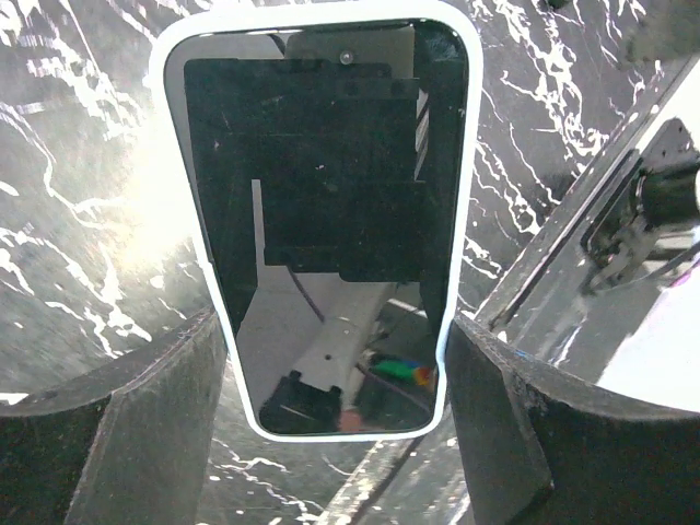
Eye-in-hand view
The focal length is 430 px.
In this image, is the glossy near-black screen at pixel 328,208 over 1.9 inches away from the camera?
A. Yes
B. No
A
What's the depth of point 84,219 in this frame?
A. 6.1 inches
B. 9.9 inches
B
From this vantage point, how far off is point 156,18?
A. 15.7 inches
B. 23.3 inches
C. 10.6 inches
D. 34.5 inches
C
